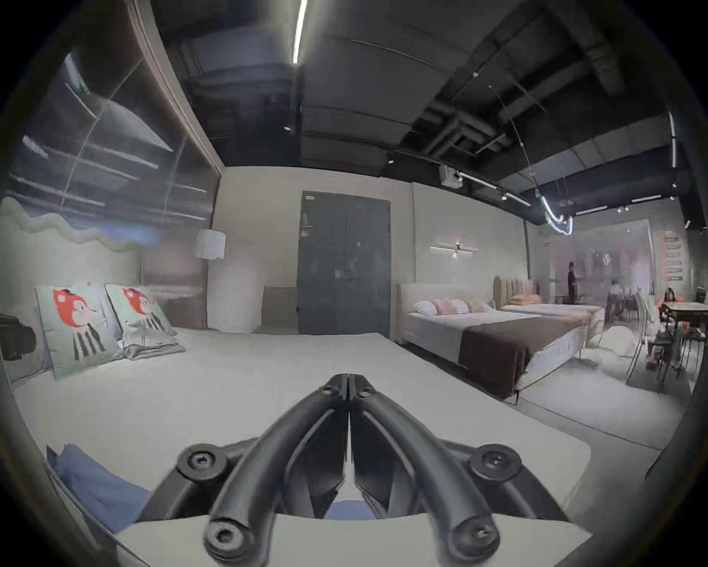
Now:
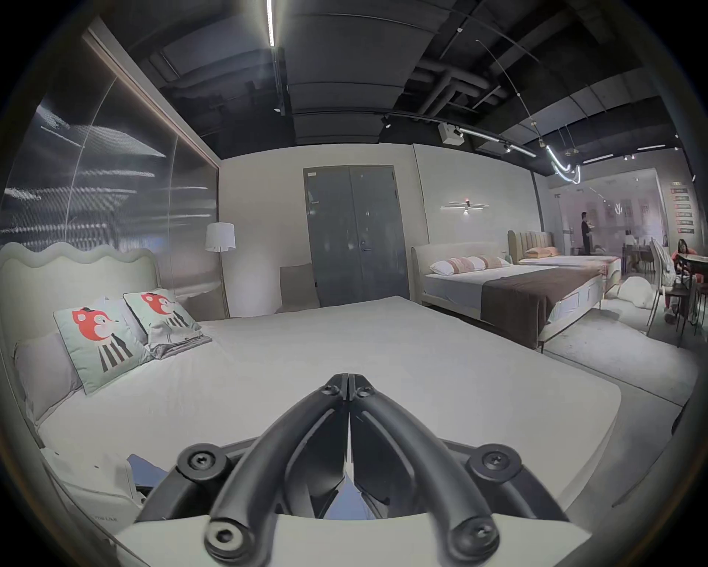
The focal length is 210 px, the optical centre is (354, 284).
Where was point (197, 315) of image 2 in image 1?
[175, 320]
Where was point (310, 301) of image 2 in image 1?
[289, 326]
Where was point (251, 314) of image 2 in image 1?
[228, 329]
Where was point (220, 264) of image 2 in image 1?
[206, 272]
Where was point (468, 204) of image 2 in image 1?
[458, 247]
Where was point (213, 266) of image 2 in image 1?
[199, 272]
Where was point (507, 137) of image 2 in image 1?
[504, 184]
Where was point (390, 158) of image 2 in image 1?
[389, 193]
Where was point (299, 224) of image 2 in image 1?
[289, 245]
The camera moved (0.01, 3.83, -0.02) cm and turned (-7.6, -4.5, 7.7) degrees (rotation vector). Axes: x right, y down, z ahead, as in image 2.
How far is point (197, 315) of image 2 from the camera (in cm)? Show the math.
In image 1: (175, 320)
Lens distortion: too large to triangulate
Depth ≈ 192.0 cm
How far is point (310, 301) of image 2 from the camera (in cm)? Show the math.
In image 1: (289, 326)
Lens distortion: small
Without the rotation = (289, 326) rotated by (7.6, 4.5, -7.7) degrees = (312, 304)
Shift in y = 304 − 301 = 3 px, too small to triangulate
Depth ≈ 217.0 cm
